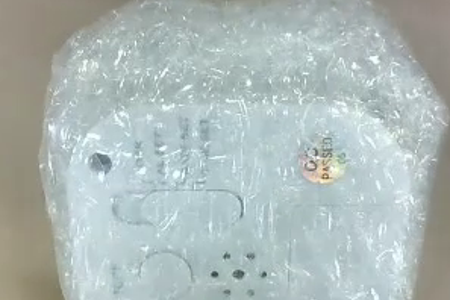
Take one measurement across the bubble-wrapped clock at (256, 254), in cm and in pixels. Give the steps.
Real span ≈ 7.1 cm
Opposite edges: (56, 252), (418, 257)
Span in pixels = √((418 - 56)² + (257 - 252)²) = 362 px
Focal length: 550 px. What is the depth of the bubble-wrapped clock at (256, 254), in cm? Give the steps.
Depth = focal length × real span / span in pixels = 550 × 7.1 / 362 = 10.8 cm
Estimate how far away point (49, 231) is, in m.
0.17
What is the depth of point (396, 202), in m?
0.10
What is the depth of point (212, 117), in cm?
9.4
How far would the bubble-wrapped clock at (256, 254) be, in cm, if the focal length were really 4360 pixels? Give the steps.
Depth = focal length × real span / span in pixels = 4360 × 7.1 / 362 = 85.5 cm
